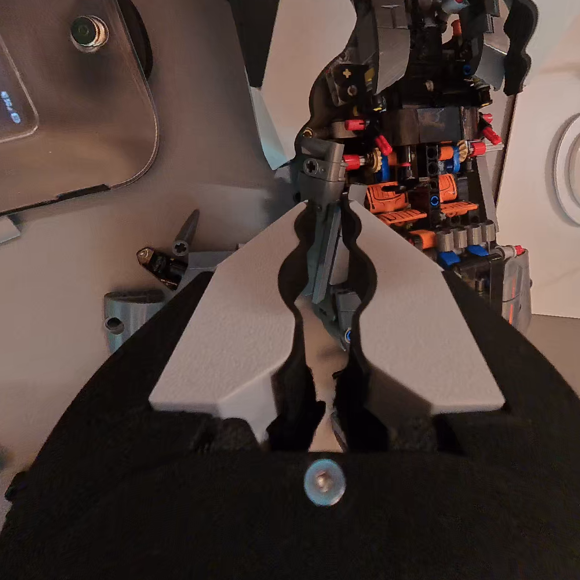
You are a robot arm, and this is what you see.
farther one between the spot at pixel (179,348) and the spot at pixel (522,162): The spot at pixel (522,162).
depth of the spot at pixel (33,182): 5.7 inches.
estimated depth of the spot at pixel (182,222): 6.8 inches.
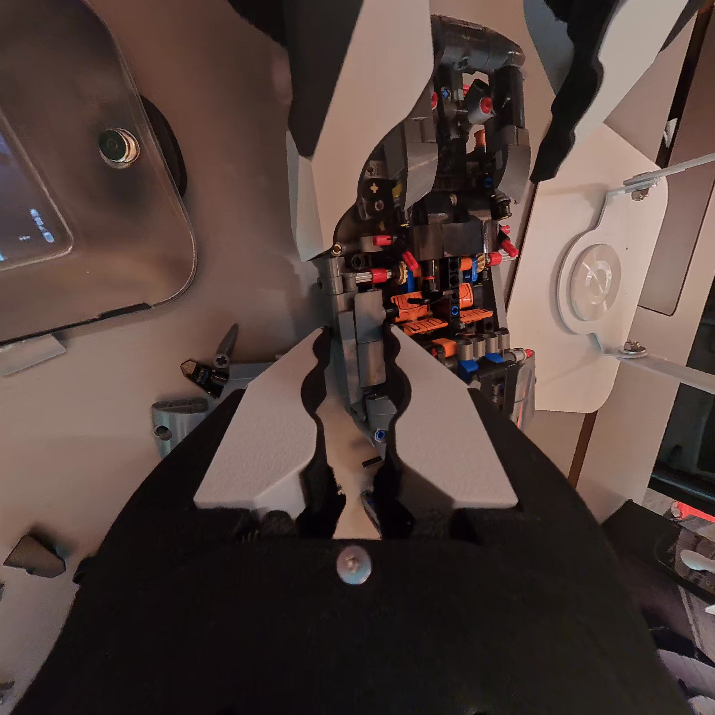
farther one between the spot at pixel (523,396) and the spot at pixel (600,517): The spot at pixel (600,517).
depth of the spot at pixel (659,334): 12.8 inches.
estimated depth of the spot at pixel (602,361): 11.2 inches.
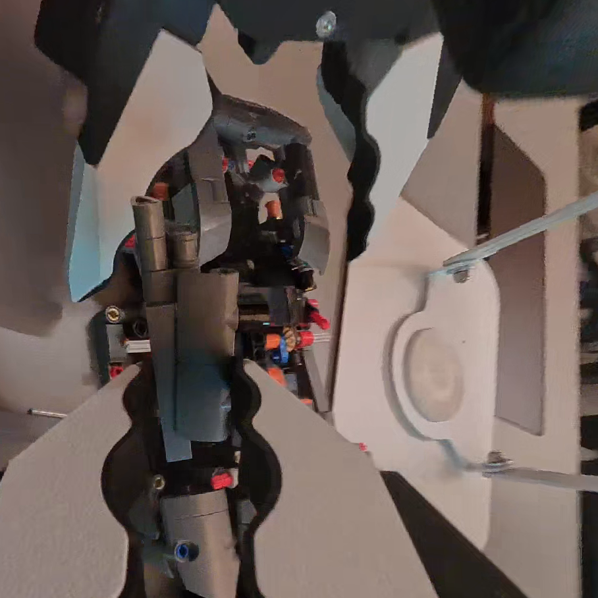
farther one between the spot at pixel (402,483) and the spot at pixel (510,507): The spot at pixel (510,507).
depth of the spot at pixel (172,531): 6.9 inches.
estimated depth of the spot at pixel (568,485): 12.4 inches.
